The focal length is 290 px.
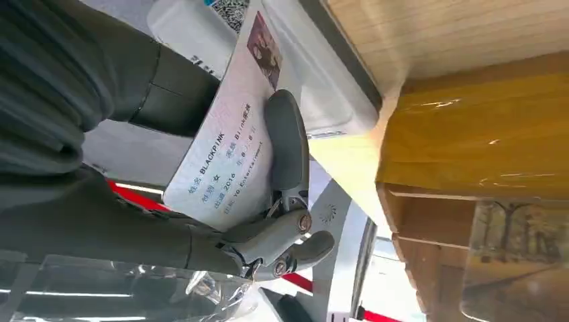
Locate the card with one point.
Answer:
[221, 144]

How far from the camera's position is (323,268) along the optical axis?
117.8 centimetres
